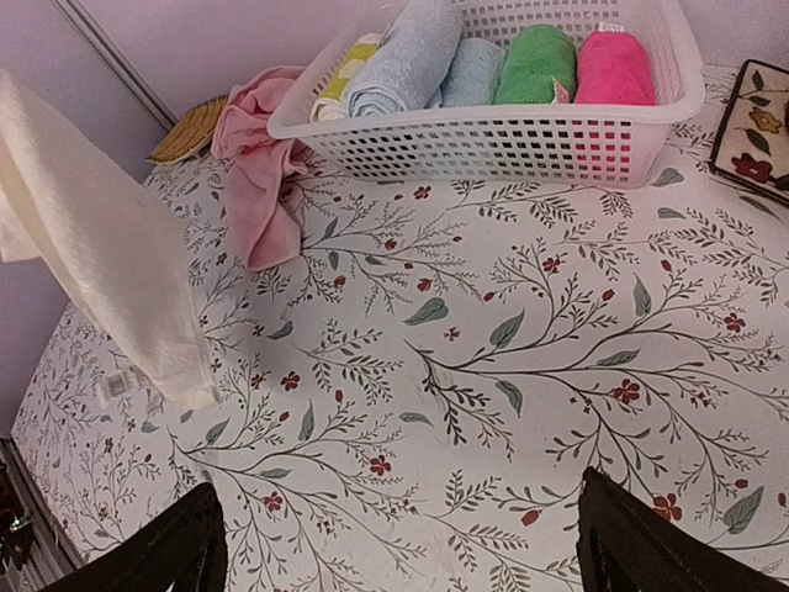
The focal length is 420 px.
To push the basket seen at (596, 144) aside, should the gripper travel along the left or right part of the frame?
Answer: right
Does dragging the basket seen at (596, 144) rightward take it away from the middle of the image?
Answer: yes
